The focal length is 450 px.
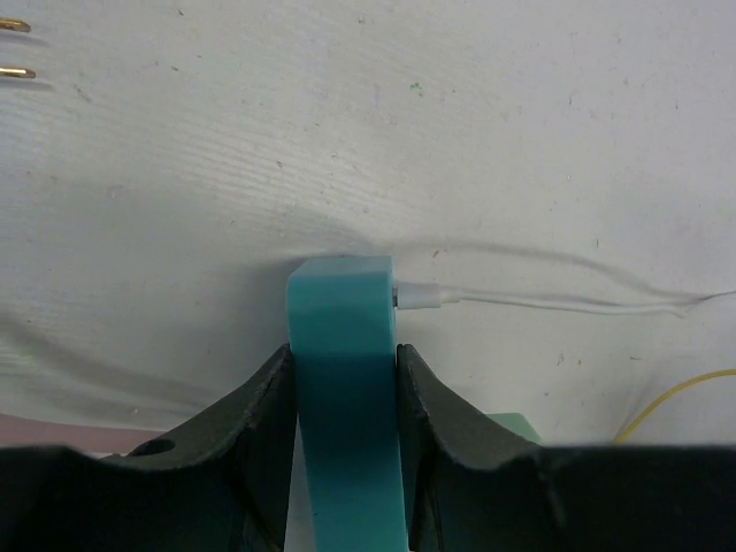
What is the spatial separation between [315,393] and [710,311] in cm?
28.4

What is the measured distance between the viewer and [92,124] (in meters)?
0.140

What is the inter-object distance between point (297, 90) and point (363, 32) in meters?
0.036

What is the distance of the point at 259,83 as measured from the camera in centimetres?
15.8

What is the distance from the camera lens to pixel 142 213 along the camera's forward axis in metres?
0.150

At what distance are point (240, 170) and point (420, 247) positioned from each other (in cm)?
8.0

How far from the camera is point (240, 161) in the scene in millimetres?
160

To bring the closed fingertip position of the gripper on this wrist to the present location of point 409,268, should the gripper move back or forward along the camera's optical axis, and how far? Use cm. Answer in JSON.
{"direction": "forward", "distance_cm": 4.6}

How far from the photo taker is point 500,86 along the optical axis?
20.0 cm

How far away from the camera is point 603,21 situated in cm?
21.8

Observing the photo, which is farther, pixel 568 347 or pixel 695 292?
pixel 695 292

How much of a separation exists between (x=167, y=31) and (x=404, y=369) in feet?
0.432

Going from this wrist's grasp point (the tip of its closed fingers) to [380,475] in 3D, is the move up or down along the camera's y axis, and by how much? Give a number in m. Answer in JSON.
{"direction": "down", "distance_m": 0.038}

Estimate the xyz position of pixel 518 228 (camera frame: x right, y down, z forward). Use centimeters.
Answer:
(6.9, -2.5, 21.5)

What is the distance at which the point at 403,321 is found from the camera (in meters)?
0.197

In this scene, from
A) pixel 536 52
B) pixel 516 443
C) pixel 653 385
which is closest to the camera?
pixel 516 443

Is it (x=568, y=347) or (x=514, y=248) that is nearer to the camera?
(x=514, y=248)

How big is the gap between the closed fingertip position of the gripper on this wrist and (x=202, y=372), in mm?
59

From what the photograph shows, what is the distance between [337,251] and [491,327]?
0.088 meters

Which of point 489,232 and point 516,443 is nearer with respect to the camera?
point 516,443

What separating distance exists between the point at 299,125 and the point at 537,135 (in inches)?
4.54

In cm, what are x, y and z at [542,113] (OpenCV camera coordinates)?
(7.9, -7.9, 21.1)

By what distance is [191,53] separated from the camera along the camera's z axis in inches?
5.84

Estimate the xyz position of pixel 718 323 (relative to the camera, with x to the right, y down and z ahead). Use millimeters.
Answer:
(229, 29, 296)

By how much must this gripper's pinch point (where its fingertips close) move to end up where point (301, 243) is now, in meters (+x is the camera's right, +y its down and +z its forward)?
(-0.020, -0.039, 0.025)

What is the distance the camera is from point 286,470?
0.117 m

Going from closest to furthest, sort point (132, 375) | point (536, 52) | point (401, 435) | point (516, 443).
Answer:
point (516, 443)
point (401, 435)
point (132, 375)
point (536, 52)
